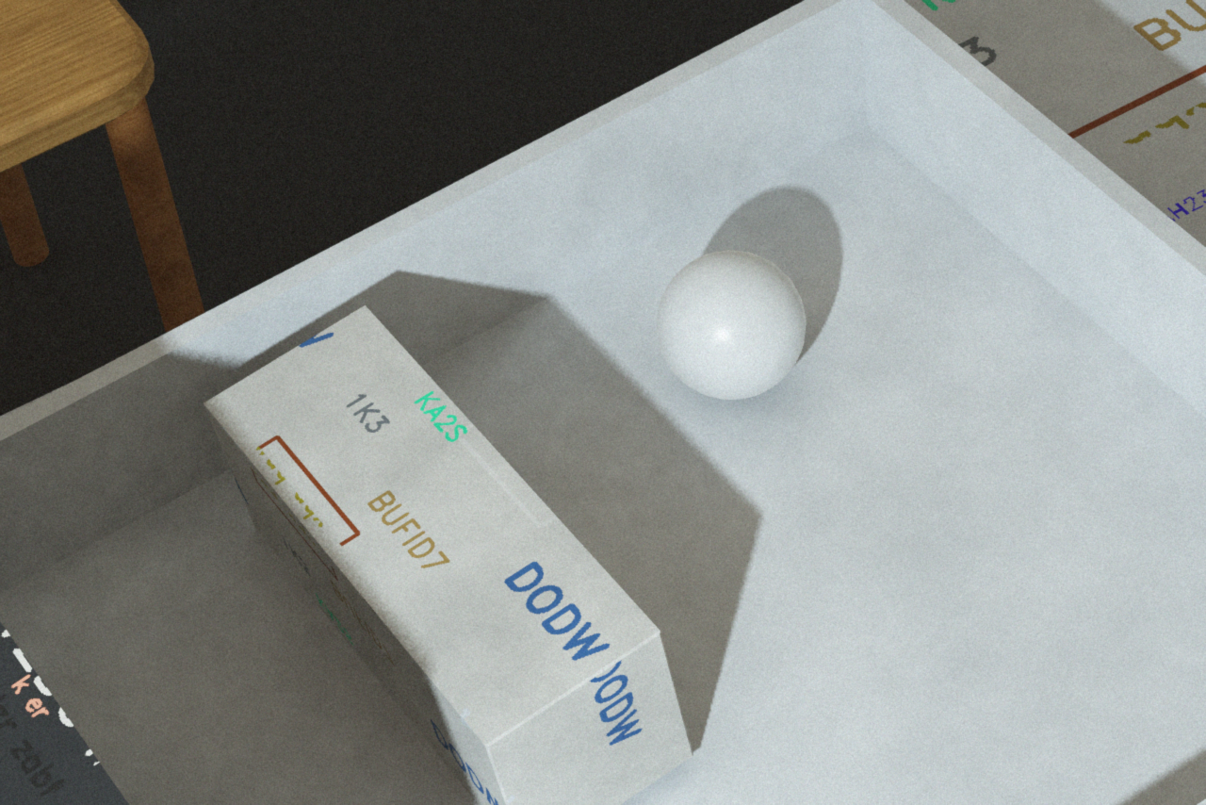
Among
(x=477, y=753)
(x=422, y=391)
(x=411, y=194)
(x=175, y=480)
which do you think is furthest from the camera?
(x=411, y=194)

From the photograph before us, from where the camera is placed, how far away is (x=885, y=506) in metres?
1.177

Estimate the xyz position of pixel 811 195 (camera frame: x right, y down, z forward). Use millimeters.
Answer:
(85, -84, 1294)

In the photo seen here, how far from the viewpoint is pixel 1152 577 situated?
114.1 cm

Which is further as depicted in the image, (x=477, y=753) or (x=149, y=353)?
(x=149, y=353)

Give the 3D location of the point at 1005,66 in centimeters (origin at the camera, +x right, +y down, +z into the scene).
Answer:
(17.0, -14.2, 134.0)

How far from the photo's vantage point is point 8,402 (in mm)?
2373

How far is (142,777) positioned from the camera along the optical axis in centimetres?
112.7

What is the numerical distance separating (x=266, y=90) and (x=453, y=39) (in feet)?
0.521

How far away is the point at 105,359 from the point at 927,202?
1.220m

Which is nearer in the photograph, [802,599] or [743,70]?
[802,599]

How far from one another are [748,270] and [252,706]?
0.803 feet

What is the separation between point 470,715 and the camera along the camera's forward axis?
103.7 cm

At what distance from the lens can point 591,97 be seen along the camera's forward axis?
99.95 inches

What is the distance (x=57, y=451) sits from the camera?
116.5 cm

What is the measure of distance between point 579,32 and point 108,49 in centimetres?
73.6

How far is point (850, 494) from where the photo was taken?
3.880ft
